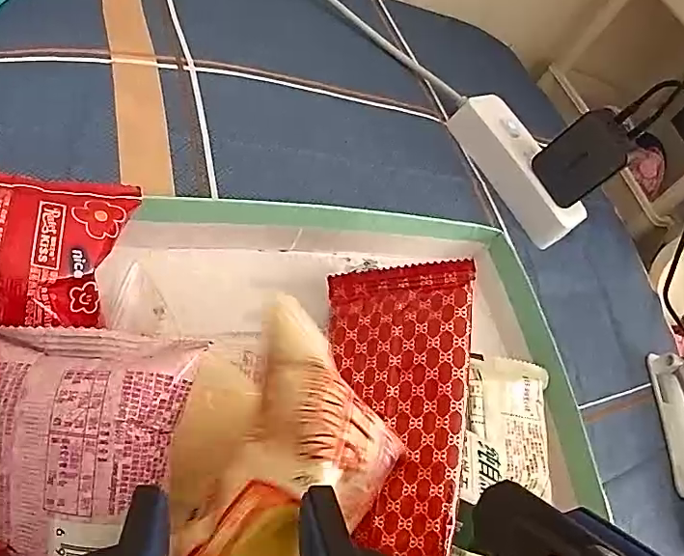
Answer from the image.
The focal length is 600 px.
- the spot at (371, 143) depth from viewpoint: 37 cm
- which nearer the spot at (443, 405) vs the spot at (236, 195): the spot at (443, 405)
- the spot at (70, 308) depth value: 18 cm
- the spot at (443, 405) distance from the spot at (371, 143): 21 cm
- depth to the spot at (132, 447): 13 cm
- sensor-to-spot at (399, 188) distance: 36 cm
- camera range to the spot at (461, 13): 57 cm
- Euclidean distance the spot at (461, 13) to the spot at (70, 308): 53 cm
